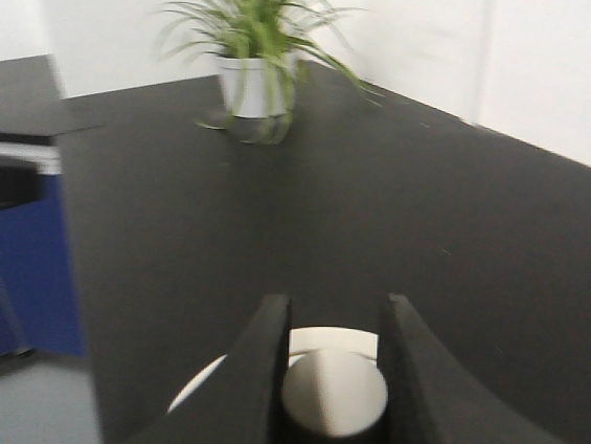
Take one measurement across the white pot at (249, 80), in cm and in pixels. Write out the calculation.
True size ≈ 12.6 cm
Edge pixels: (246, 59), (256, 117)
Size in the image = sqrt((256 - 246)^2 + (117 - 59)^2) = 59 px
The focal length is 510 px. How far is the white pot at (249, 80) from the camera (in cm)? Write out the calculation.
Distance from the camera = focal length * true size / size in the image = 510 * 12.6 / 59 = 108.9 cm
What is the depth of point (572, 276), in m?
0.570
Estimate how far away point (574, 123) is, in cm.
82.2
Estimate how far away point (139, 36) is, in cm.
129.9
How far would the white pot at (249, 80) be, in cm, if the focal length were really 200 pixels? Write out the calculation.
Distance from the camera = focal length * true size / size in the image = 200 * 12.6 / 59 = 42.7 cm
